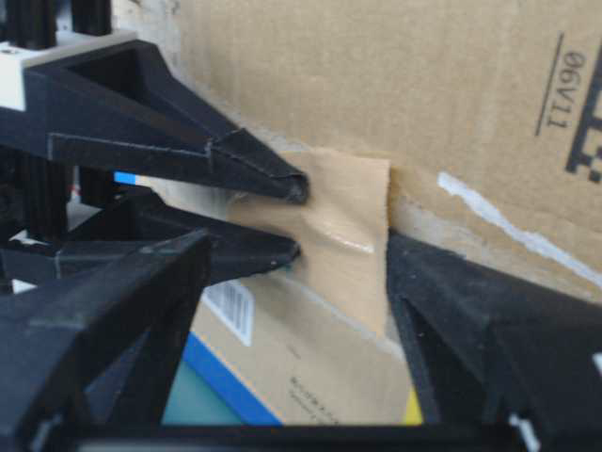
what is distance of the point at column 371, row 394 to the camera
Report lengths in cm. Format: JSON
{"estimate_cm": 18.3}
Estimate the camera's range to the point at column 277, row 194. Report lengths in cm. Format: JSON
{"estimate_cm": 16.3}
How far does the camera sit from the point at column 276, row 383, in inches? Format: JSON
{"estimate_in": 8.9}
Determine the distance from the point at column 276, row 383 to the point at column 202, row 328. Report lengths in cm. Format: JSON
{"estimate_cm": 5.0}
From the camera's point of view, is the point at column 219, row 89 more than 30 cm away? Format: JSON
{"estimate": false}
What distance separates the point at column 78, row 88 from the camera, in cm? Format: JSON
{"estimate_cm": 14.7}
